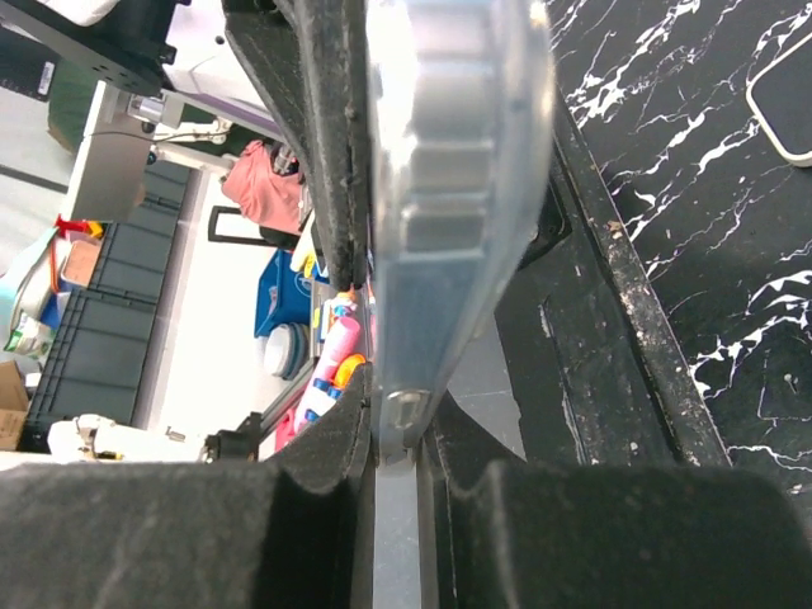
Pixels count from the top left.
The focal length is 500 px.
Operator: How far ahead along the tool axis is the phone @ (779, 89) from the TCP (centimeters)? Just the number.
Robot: 22.1
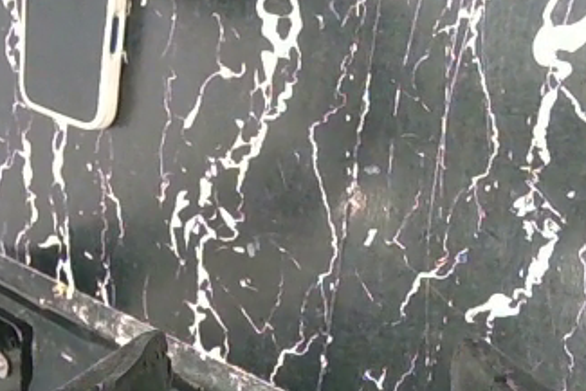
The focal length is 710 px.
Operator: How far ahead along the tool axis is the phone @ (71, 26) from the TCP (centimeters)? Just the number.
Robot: 26.2
